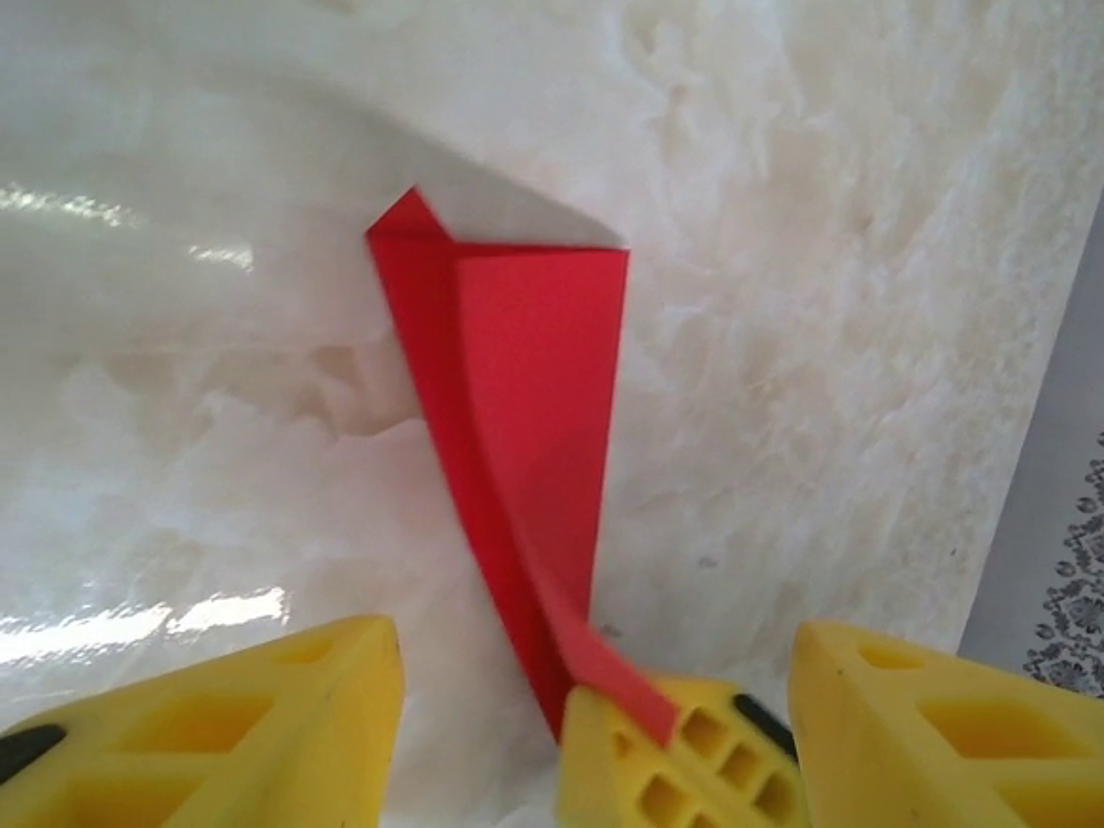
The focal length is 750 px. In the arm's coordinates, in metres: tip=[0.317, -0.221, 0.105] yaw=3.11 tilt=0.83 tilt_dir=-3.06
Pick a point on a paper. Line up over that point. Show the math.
Paper: pixel (519, 378)
Where the gripper would land: (274, 442)
Error right in the picture ≈ 0.061 m
Error up in the picture ≈ -0.001 m
Picture right, in the arm's axes = (cos(yaw), sin(yaw)) = (cos(3.11), sin(3.11)) = (-1.000, 0.032)
Picture up, in the arm's axes = (-sin(yaw), cos(yaw)) = (-0.032, -1.000)
Move = error right × picture right + error up × picture up = 0.061 × (-1.000, 0.032) + (-0.001) × (-0.032, -1.000) = (-0.061, 0.003) m
New position = tip + move = (0.317, -0.221) + (-0.061, 0.003) = (0.256, -0.218) m
Distance to move = √((-0.061)² + 0.003²) = 0.061 m
Lined up before the move (within 0.02 m)? 0.061 ≥ 0.02, so no
